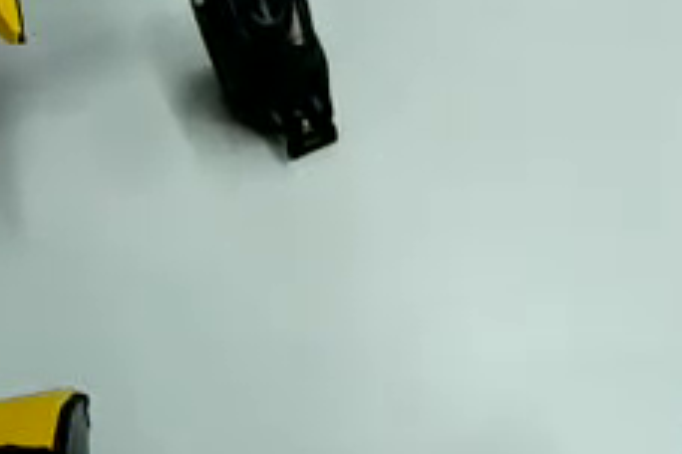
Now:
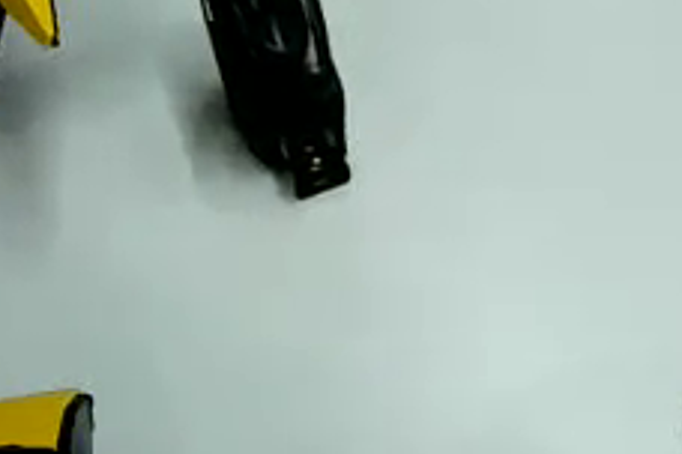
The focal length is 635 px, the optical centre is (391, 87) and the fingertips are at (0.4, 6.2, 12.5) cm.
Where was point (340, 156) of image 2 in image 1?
[328, 119]
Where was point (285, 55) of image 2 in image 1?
[273, 27]
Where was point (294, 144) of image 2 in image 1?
[284, 111]
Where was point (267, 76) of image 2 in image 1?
[254, 51]
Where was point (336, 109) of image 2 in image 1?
[321, 78]
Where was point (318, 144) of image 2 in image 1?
[307, 109]
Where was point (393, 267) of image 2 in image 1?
[381, 248]
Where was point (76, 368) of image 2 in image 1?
[77, 365]
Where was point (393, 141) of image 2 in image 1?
[377, 116]
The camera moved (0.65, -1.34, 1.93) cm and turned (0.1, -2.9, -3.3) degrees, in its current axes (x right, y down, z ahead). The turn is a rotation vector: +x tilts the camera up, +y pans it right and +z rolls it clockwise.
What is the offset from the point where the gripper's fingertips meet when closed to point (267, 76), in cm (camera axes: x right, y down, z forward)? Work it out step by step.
Same point in image 1: (254, 51)
Lens distortion: small
With the camera's turn undone = (254, 51) rotated by (-0.1, 2.9, 3.3) degrees = (290, 46)
Disparity in y = 46 − 76 = -30 px
Pixels from centre = 46 − 87 = -41 px
Depth = (focal length × move down − pixels from centre × move ahead) / disparity = (635 × (-1.34) − (-41) × 1.93) / (-30) = (-850.9 − (-79.13)) / (-30) = -771.77 / (-30) = 25.7 cm
Right of the camera = (x − centre x) × depth / focal length = (267 − 391) × 25.7 / 635 = -5.0 cm
Down from the camera = (y − centre y) × depth / focal length = (76 − 87) × 25.7 / 635 = -0.4 cm
From the fingertips = (right, down, depth) − fingertips = (-5.0, -0.4, 25.7) − (0.4, 6.2, 12.5) = (-5.4, -6.6, 13.2) cm
Between the fingers? no
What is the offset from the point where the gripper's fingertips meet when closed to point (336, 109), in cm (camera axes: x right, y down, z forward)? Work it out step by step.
Same point in image 1: (321, 78)
Lens distortion: small
With the camera's turn undone = (321, 78) rotated by (-0.1, 2.9, 3.3) degrees = (354, 76)
Disparity in y = 76 − 109 = -33 px
Pixels from centre = 76 − 87 = -11 px
Depth = (focal length × move down − pixels from centre × move ahead) / disparity = (635 × (-1.34) − (-11) × 1.93) / (-33) = (-850.9 − (-21.23)) / (-33) = -829.67 / (-33) = 25.1 cm
Right of the camera = (x − centre x) × depth / focal length = (336 − 391) × 25.1 / 635 = -2.2 cm
Down from the camera = (y − centre y) × depth / focal length = (109 − 87) × 25.1 / 635 = 0.9 cm
From the fingertips = (right, down, depth) − fingertips = (-2.2, 0.9, 25.1) − (0.4, 6.2, 12.5) = (-2.6, -5.3, 12.6) cm
Between the fingers? no
